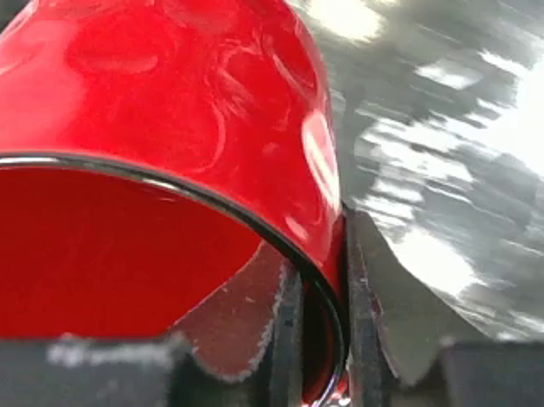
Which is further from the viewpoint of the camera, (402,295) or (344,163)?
(344,163)

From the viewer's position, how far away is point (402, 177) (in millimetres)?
386

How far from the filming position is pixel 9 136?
0.102 m

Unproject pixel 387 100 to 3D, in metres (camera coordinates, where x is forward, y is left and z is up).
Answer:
(0.367, -0.065, 0.058)

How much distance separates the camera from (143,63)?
0.118 m

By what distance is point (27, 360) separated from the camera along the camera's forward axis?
3.6 cm

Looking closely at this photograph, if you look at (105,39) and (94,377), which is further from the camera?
(105,39)

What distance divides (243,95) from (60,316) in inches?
2.85

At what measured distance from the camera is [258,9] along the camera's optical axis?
14.6cm

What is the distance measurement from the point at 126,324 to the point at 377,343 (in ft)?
0.331

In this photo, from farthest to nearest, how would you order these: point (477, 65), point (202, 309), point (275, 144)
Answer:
1. point (477, 65)
2. point (275, 144)
3. point (202, 309)

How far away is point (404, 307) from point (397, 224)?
32.2 cm

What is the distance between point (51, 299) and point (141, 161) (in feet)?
0.235

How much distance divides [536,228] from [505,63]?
0.314 ft

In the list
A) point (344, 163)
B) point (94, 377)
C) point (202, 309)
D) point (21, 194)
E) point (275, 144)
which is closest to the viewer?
point (94, 377)

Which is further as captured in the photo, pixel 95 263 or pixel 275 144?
pixel 95 263

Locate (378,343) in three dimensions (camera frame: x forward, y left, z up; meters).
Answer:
(0.077, -0.012, -0.016)

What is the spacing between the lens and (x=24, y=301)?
155mm

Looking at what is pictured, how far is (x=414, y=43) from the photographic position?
34.0 centimetres

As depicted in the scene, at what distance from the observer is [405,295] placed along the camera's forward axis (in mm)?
93

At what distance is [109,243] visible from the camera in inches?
6.56

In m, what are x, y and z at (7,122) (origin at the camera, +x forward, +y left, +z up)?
(0.104, 0.040, 0.012)

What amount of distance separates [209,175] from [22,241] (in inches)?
2.77
